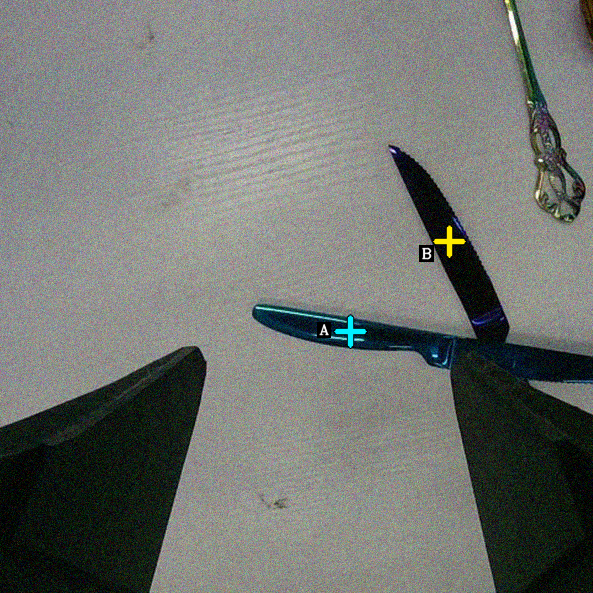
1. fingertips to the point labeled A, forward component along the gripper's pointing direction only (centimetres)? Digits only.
7.7
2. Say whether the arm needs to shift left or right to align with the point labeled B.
right
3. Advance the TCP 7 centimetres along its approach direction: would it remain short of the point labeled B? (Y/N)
Y
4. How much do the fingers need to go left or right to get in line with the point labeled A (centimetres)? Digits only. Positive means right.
+0.8
